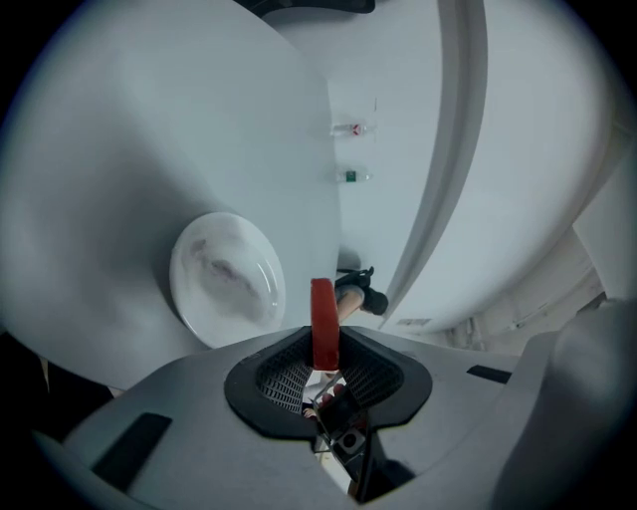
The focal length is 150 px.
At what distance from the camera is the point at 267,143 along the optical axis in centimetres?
16.5

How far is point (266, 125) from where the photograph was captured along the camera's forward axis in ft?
0.508

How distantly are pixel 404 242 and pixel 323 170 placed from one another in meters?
0.985

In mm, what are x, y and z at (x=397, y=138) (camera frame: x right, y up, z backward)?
(409, 619, -628)

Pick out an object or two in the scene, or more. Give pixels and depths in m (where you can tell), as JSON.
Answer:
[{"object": "plate", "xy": [227, 280]}, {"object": "meat", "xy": [324, 320], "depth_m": 0.094}]

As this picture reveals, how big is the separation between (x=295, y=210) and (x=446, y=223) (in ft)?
3.317

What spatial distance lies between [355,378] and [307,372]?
34 millimetres

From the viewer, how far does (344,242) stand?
1.286 m

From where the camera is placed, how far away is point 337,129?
632 millimetres

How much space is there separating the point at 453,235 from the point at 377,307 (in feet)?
2.552

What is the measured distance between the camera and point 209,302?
9.2cm

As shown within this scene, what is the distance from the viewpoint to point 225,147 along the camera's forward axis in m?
0.104

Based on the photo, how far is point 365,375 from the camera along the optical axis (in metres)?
0.069

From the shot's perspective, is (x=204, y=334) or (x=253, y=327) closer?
(x=204, y=334)

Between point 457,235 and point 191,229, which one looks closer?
point 191,229

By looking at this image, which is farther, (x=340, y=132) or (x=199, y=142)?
(x=340, y=132)

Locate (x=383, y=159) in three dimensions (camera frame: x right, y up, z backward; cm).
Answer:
(35.8, 54.3, -73.2)

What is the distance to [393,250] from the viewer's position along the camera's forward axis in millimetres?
1259
